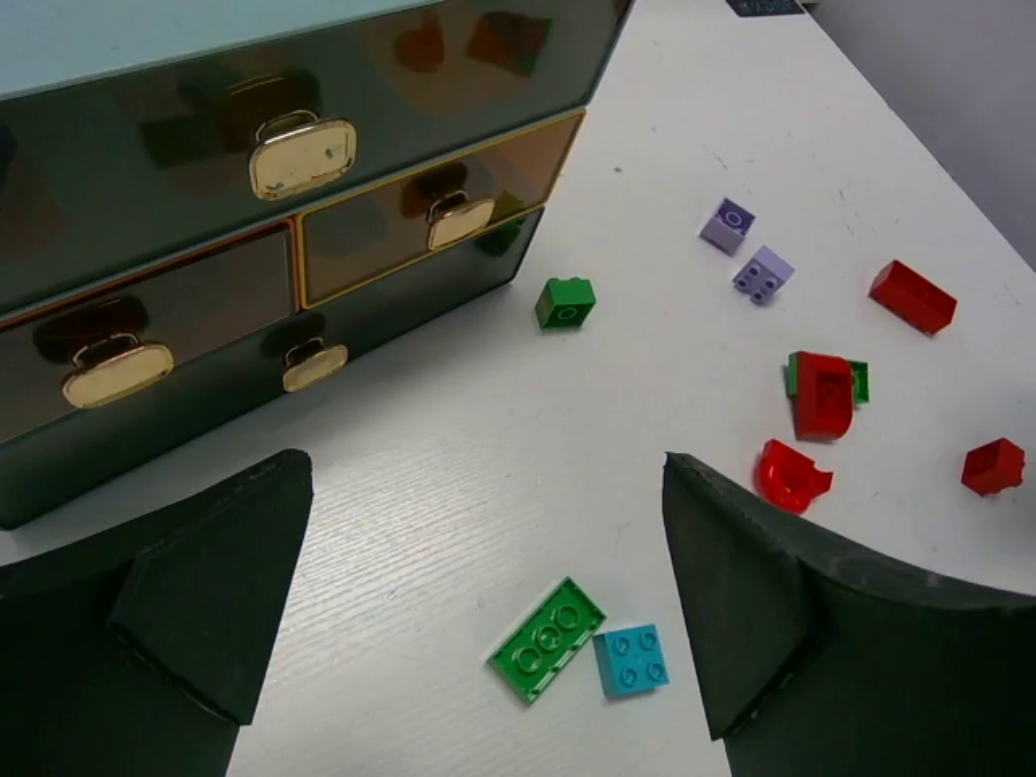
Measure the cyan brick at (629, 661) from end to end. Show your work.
Real span: about 3.6 cm
Endpoints: (599, 668), (662, 654)
Span in the image = sqrt((662 - 599)^2 + (668 - 654)^2) = 65 px
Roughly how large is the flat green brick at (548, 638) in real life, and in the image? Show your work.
Real span: about 6.6 cm
Endpoints: (507, 681), (589, 597)
Span in the image = sqrt((589 - 507)^2 + (681 - 597)^2) = 117 px
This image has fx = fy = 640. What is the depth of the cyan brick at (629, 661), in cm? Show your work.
Depth = focal length * real span / span in the image = 640 * 3.6 / 65 = 35.4 cm
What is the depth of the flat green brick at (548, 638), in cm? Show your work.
Depth = focal length * real span / span in the image = 640 * 6.6 / 117 = 36.1 cm
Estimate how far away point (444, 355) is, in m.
0.419
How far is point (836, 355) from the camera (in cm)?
50.7
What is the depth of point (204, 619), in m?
0.099
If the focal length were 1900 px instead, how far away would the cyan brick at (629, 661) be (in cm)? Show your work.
Depth = focal length * real span / span in the image = 1900 * 3.6 / 65 = 105.2 cm
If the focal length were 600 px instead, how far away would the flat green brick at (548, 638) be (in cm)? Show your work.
Depth = focal length * real span / span in the image = 600 * 6.6 / 117 = 33.8 cm
